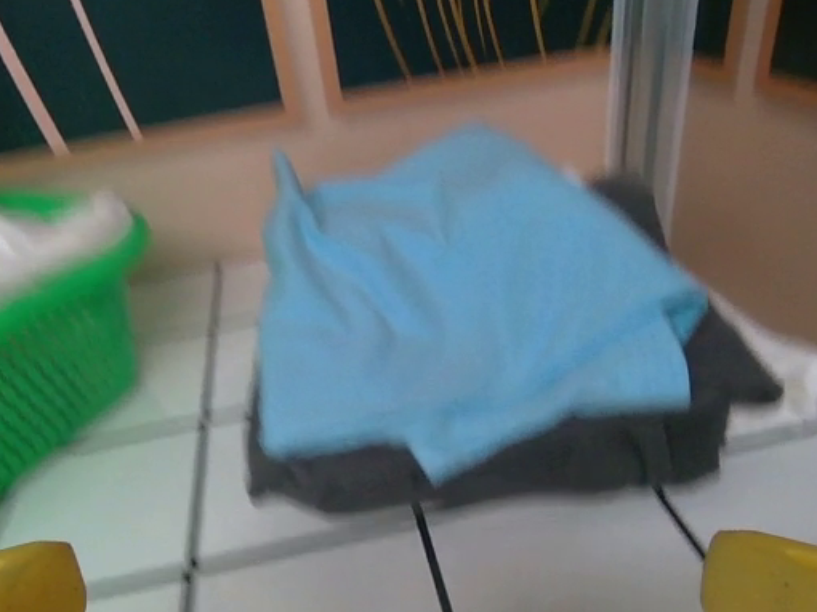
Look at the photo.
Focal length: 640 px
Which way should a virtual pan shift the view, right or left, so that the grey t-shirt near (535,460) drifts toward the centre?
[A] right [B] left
A
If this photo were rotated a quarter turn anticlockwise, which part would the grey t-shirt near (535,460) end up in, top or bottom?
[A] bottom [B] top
B
